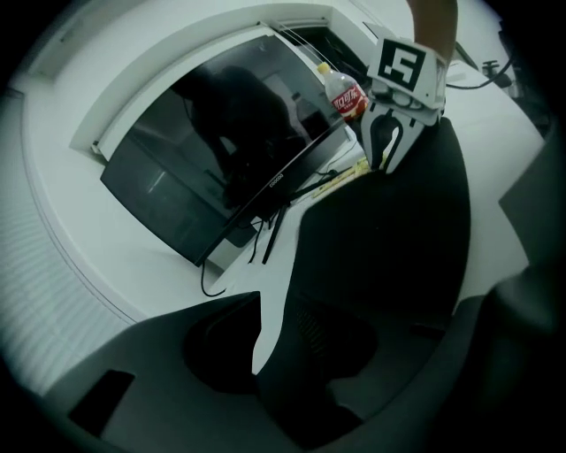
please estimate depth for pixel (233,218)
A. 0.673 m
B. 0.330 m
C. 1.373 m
B.
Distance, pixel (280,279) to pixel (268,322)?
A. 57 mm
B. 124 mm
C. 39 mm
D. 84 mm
D.
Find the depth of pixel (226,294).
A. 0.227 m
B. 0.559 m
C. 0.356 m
C.
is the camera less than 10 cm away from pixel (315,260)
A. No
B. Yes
A.
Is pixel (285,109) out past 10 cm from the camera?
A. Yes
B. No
A.
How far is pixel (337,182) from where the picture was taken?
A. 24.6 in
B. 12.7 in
B.
